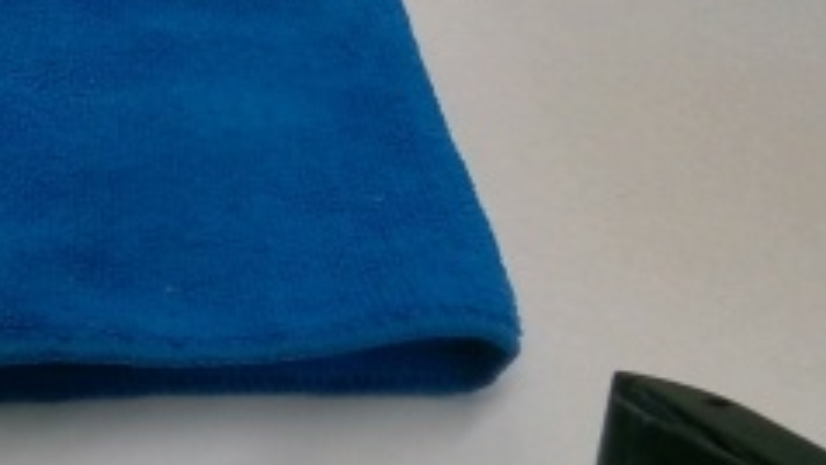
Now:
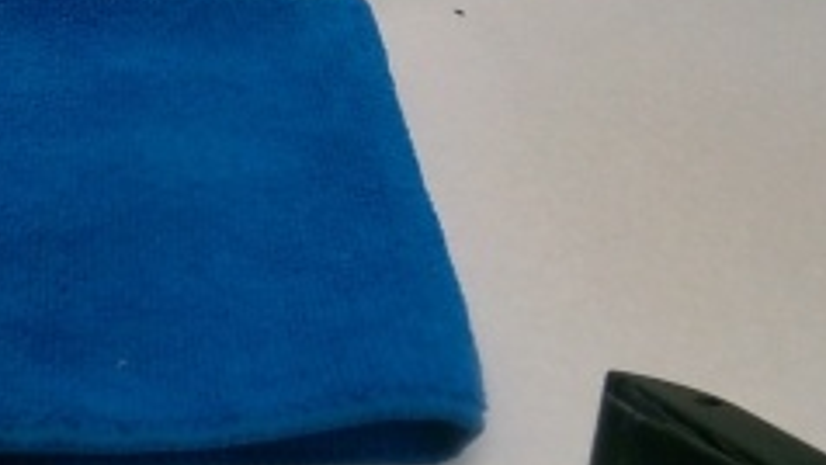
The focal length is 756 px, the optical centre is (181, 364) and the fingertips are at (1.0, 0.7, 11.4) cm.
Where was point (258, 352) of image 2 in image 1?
[299, 281]
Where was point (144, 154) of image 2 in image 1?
[180, 105]
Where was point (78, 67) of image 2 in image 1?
[114, 27]
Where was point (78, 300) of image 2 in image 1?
[124, 231]
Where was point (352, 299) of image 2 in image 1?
[387, 235]
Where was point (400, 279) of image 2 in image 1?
[433, 217]
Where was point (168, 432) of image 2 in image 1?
[217, 348]
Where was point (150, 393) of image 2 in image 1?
[198, 315]
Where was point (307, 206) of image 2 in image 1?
[339, 154]
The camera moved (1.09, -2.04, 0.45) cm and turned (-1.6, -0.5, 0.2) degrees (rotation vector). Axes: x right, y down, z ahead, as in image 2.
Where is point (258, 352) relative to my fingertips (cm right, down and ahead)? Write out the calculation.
Match in image 1: (299, 281)
Lens distortion: small
Corrected for the turn = (299, 281) rotated by (1.6, 0.5, -0.2) degrees = (306, 259)
Shift in y = 259 - 352 = -93 px
Pixels from centre = 259 - 364 = -105 px
Depth = (focal length * move down - pixels from centre * move ahead) / shift = (756 * (-2.04) - (-105) * 0.45) / (-93) = (-1542.24 - (-47.25)) / (-93) = -1494.99 / (-93) = 16.1 cm
Right of the camera = (x - centre x) * depth / focal length = (258 - 181) * 16.1 / 756 = 1.6 cm
Down from the camera = (y - centre y) * depth / focal length = (352 - 364) * 16.1 / 756 = -0.3 cm
Offset = (right, down, depth) - fingertips = (1.6, -0.3, 16.1) - (1.0, 0.7, 11.4) = (0.6, -1.0, 4.7) cm
Is that point where the fingertips would close? no
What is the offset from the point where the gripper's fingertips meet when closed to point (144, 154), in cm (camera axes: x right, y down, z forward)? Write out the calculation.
Match in image 1: (180, 105)
Lens distortion: small
Corrected for the turn = (180, 105) rotated by (1.6, 0.5, -0.2) degrees = (186, 81)
Shift in y = 81 - 154 = -73 px
Pixels from centre = 81 - 364 = -283 px
Depth = (focal length * move down - pixels from centre * move ahead) / shift = (756 * (-2.04) - (-283) * 0.45) / (-73) = (-1542.24 - (-127.35)) / (-73) = -1414.89 / (-73) = 19.4 cm
Right of the camera = (x - centre x) * depth / focal length = (144 - 181) * 19.4 / 756 = -0.9 cm
Down from the camera = (y - centre y) * depth / focal length = (154 - 364) * 19.4 / 756 = -5.4 cm
Offset = (right, down, depth) - fingertips = (-0.9, -5.4, 19.4) - (1.0, 0.7, 11.4) = (-1.9, -6.1, 8.0) cm
Is that point where the fingertips would close? no
